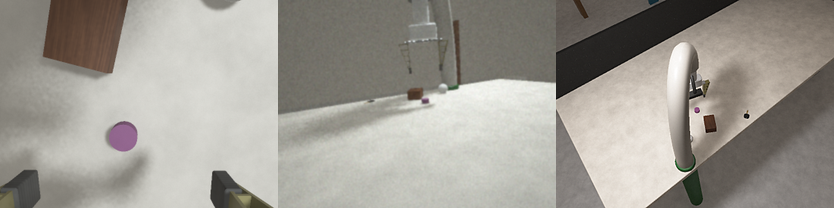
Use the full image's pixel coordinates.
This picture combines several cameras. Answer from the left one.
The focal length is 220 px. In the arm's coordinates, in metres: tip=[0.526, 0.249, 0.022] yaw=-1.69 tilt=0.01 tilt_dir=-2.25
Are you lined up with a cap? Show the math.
Cap: pixel (123, 136)
Going straight down, the gripper lands at: (133, 137)
Gap right in the picture ~ -0.009 m
Gap up in the picture ~ 0.001 m
Picture right, in the arm's axes = (cos(yaw), sin(yaw)) = (cos(-1.69), sin(-1.69)) = (-0.119, -0.993)
Picture up, in the arm's axes = (-sin(yaw), cos(yaw)) = (0.993, -0.119)
Move = gap right * picture right + gap up * picture up = -0.009 * (-0.119, -0.993) + 0.001 * (0.993, -0.119) = (0.002, 0.009) m
Target = tip + move = (0.526, 0.249) + (0.002, 0.009) = (0.528, 0.258) m
Distance to move = sqrt(0.002**2 + 0.009**2) = 0.009 m
Lined up (within 0.02 m)? 0.009 < 0.02, so yes
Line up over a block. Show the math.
Block: pixel (86, 13)
Going straight down, the gripper lands at: (133, 137)
Gap right in the picture ~ -0.034 m
Gap up in the picture ~ 0.104 m
Picture right, in the arm's axes = (cos(yaw), sin(yaw)) = (cos(-1.69), sin(-1.69)) = (-0.119, -0.993)
Picture up, in the arm's axes = (-sin(yaw), cos(yaw)) = (0.993, -0.119)
Move = gap right * picture right + gap up * picture up = -0.034 * (-0.119, -0.993) + 0.104 * (0.993, -0.119) = (0.107, 0.021) m
Target = tip + move = (0.526, 0.249) + (0.107, 0.021) = (0.633, 0.270) m
Distance to move = sqrt(0.107**2 + 0.021**2) = 0.109 m
Lined up to begin with (within 0.02 m)? 0.109 >= 0.02, so no
